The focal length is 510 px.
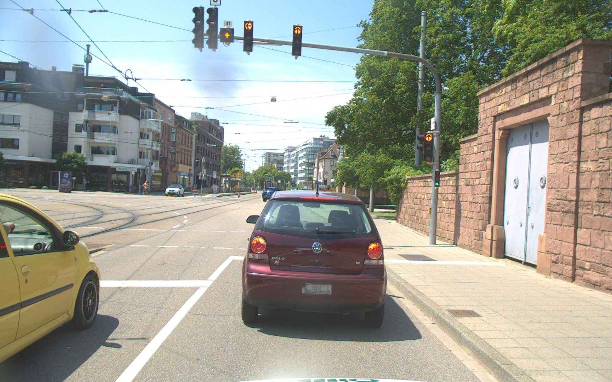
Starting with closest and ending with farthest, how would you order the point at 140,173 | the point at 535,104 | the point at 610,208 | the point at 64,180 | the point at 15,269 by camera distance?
the point at 15,269 < the point at 610,208 < the point at 535,104 < the point at 64,180 < the point at 140,173

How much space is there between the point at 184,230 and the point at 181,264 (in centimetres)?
778

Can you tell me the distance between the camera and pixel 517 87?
1112cm

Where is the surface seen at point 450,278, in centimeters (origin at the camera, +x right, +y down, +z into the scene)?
(235, 145, 867)

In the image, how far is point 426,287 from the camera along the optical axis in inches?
306

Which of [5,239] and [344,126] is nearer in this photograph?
[5,239]

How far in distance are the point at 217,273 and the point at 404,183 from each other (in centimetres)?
1422

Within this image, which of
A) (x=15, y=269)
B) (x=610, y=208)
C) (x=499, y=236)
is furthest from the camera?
(x=499, y=236)

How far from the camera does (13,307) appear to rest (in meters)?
3.87

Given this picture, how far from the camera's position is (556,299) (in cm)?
694

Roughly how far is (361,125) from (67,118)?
56963 millimetres

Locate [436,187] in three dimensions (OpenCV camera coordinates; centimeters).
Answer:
(424, -2, 1736)

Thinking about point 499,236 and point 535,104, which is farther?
point 499,236

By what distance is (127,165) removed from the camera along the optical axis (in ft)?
230

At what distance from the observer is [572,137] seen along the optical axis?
28.7 ft

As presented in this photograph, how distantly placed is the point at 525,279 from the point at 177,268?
6.06m

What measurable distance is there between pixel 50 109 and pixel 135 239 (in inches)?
2507

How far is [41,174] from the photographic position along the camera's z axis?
67770 millimetres

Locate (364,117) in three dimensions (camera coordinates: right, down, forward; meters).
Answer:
(2.73, -3.44, 26.22)

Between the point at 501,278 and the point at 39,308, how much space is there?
7200 mm

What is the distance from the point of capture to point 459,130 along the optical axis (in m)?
22.5

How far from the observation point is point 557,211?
30.2 ft

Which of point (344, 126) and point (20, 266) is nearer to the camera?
point (20, 266)
